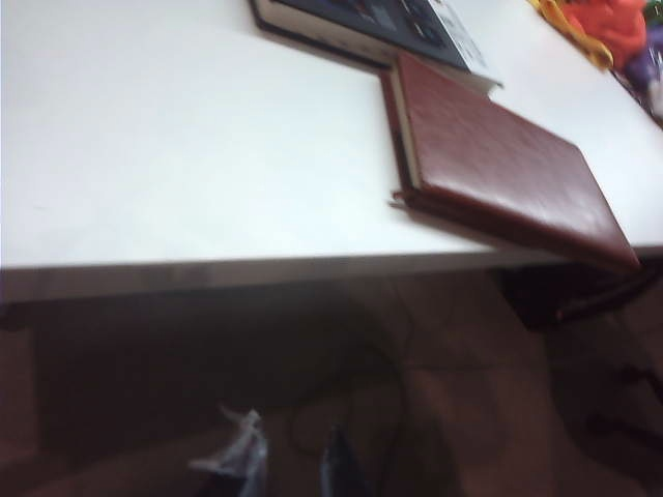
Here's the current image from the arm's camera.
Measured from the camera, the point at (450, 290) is 1.430 meters away.
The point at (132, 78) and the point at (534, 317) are 1.455 meters apart.
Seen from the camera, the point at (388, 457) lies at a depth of 1.024 meters.
